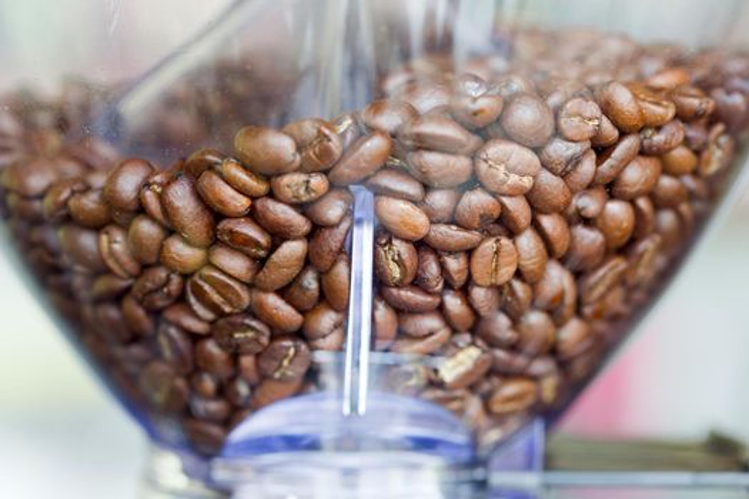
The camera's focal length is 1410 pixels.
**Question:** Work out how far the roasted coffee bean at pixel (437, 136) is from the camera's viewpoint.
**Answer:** Maybe 197 mm.

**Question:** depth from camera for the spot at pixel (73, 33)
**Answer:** 217 mm, roughly.

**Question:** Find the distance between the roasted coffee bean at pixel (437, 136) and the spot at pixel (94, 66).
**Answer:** It comes to 57 mm.

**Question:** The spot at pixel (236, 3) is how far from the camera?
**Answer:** Depth: 227 mm.

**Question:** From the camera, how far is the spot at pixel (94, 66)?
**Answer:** The depth is 218 mm.

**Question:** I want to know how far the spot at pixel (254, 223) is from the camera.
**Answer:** Estimated at 202 mm.

